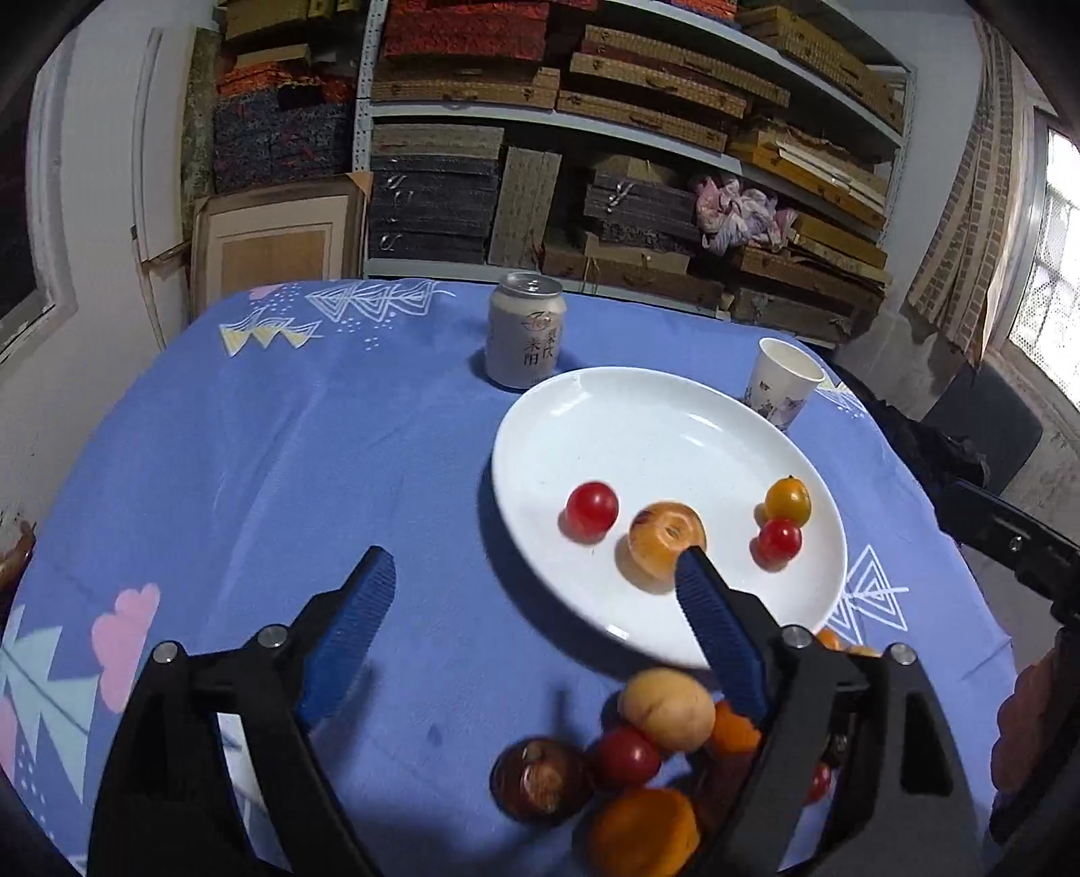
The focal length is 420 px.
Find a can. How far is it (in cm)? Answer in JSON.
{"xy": [526, 305], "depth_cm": 30.9}
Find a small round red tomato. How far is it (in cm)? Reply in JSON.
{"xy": [594, 504], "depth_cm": 22.9}
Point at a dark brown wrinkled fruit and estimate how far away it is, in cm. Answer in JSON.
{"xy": [541, 780], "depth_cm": 12.4}
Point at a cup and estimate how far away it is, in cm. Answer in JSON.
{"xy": [785, 376], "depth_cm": 30.8}
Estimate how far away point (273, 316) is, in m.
0.39
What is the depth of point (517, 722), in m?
0.16
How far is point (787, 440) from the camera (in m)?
0.30
